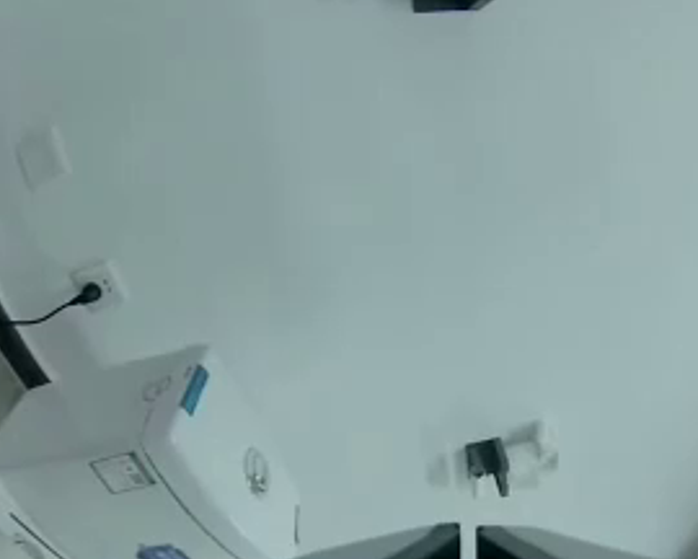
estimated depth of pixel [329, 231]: 772 millimeters
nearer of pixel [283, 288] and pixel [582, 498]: Pixel [283, 288]
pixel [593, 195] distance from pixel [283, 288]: 655 millimeters
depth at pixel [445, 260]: 764 millimeters
